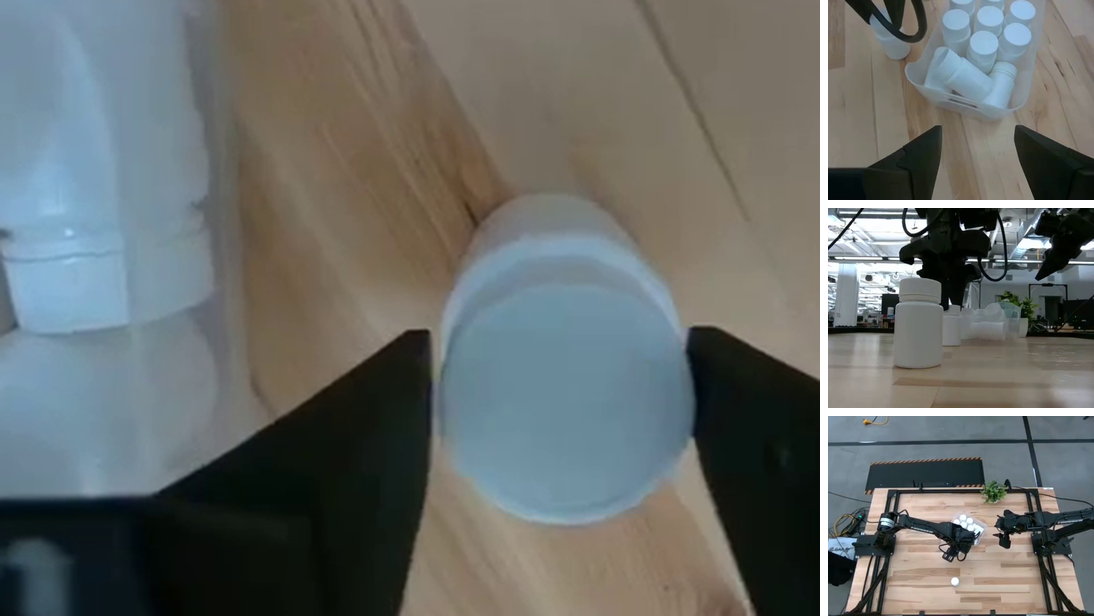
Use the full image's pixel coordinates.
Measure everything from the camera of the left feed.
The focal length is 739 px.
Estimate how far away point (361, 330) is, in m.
0.174
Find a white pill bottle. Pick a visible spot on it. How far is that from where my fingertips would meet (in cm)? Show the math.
Where the fingertips would meet: pixel (569, 364), depth ~ 11.0 cm
White pill bottle: pixel (562, 376), depth ~ 10.0 cm
Forward = object depth - fingertip depth = 10.0 - 11.0 = -1.0 cm
Right of the fingertips ~ -0.2 cm
Down from the fingertips ~ 0.0 cm
Total distance = sqrt(forward**2 + right**2 + down**2) = sqrt((-1.0)**2 + (-0.2)**2 + 0.0**2) = 1.0 cm
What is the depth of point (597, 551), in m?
0.182
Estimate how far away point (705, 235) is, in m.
0.166
